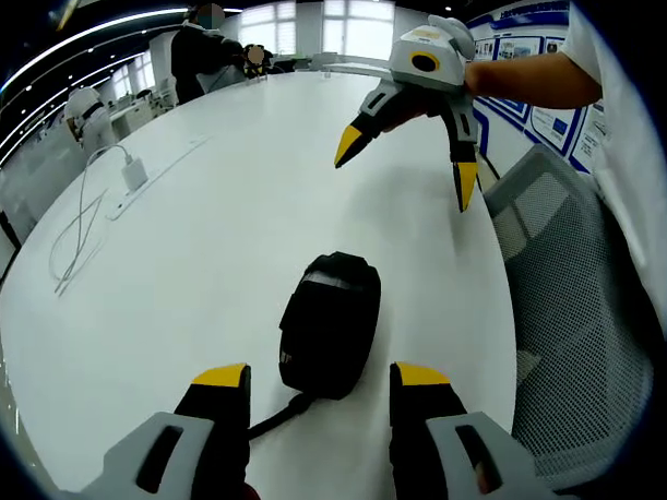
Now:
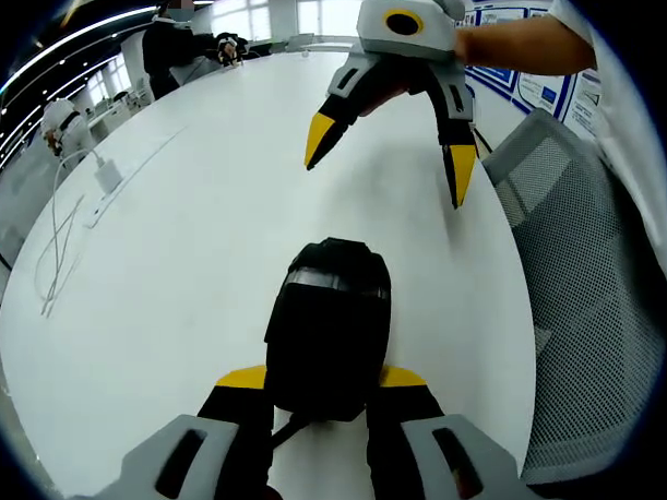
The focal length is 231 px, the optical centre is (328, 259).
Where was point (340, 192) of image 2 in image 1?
[354, 208]
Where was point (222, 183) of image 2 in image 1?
[248, 190]
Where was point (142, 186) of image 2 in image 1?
[170, 183]
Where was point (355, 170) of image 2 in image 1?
[369, 190]
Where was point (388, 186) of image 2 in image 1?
[397, 205]
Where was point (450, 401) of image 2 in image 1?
hidden
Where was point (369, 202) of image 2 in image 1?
[380, 218]
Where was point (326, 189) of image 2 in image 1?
[343, 204]
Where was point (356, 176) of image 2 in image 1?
[370, 194]
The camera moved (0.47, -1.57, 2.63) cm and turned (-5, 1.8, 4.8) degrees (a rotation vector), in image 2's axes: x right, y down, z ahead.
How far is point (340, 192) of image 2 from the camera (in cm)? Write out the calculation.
Match in image 1: (354, 208)
Lens distortion: small
Without the rotation = (354, 208) rotated by (5, -1.8, -4.8) degrees = (342, 185)
Disparity in y = 185 - 192 = -7 px, too small to triangulate
Estimated depth ≈ 23.3 cm
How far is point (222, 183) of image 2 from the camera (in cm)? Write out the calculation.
Match in image 1: (248, 190)
Lens distortion: too large to triangulate
Estimated depth ≈ 24.4 cm
